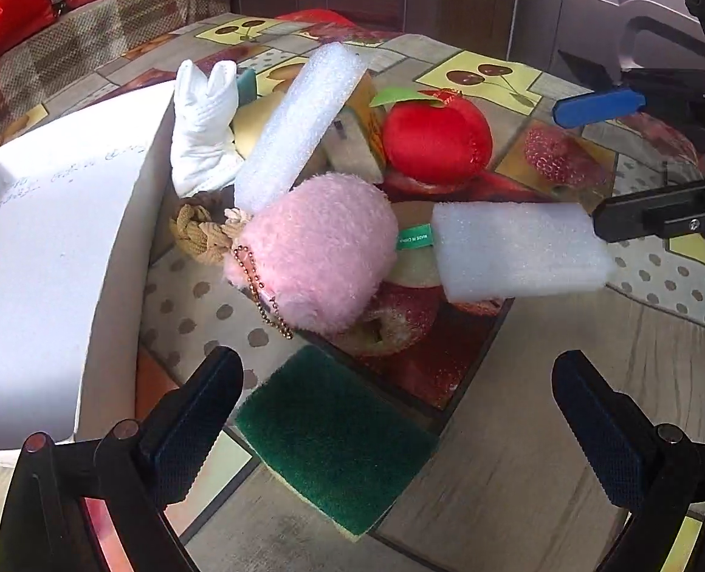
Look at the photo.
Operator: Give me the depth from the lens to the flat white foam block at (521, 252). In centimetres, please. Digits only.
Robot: 16.1
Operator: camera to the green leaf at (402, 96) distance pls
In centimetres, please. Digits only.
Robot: 18.2
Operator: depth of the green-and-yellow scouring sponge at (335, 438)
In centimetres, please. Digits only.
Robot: 11.0
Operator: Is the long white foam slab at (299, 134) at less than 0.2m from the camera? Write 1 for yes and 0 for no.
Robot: 1
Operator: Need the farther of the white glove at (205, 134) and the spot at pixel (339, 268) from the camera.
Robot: white glove at (205, 134)
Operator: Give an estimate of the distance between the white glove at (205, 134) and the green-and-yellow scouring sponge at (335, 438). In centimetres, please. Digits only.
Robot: 16.6
